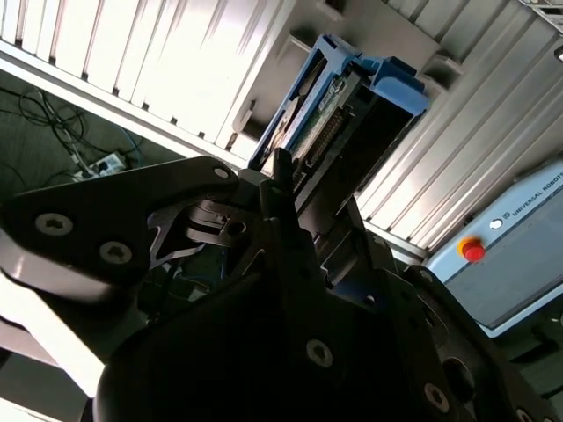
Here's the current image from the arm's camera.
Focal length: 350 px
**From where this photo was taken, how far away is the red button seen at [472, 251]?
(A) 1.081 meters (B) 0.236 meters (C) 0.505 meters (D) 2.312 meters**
(C) 0.505 meters

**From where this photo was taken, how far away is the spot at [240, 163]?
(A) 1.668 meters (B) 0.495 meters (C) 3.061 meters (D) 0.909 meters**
(B) 0.495 meters

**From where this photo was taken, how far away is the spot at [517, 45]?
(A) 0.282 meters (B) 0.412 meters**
(B) 0.412 meters

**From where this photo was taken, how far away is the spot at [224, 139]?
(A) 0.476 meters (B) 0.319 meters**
(A) 0.476 meters

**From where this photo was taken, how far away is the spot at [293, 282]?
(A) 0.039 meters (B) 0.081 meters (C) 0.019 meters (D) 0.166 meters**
(B) 0.081 meters

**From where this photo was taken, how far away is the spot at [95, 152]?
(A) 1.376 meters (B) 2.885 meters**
(A) 1.376 meters

